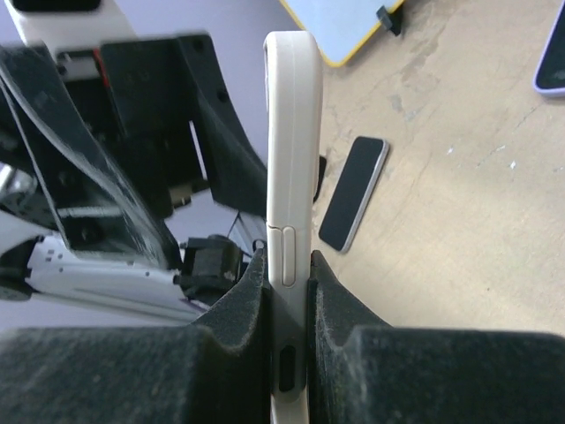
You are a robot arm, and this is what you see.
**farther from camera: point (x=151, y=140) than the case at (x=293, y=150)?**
yes

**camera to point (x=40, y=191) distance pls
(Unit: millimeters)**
about 297 millimeters

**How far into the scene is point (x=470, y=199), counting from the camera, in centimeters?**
about 33.0 centimeters

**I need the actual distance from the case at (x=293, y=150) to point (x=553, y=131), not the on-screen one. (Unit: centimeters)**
about 28.0 centimeters

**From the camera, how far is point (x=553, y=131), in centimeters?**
about 28.2 centimeters

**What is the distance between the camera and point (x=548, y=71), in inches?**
about 11.3 inches

